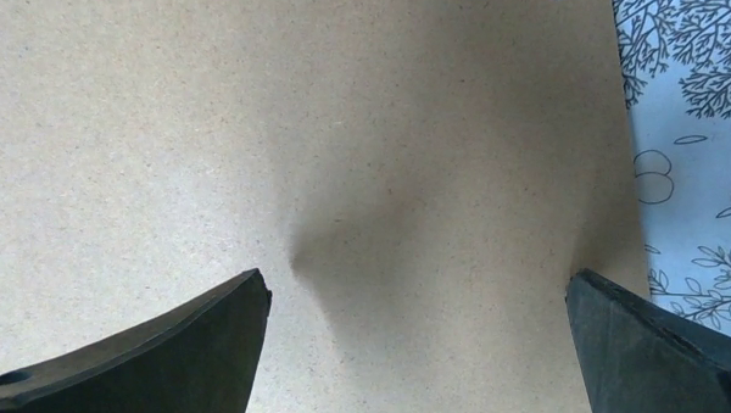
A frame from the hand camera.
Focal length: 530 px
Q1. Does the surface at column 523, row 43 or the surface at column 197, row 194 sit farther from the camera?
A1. I think the surface at column 197, row 194.

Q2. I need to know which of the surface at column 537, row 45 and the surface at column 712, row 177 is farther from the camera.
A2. Farther: the surface at column 537, row 45

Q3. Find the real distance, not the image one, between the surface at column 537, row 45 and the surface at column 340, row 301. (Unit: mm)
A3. I'd say 104 millimeters.

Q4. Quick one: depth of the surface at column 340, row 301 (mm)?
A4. Close to 183 millimeters.

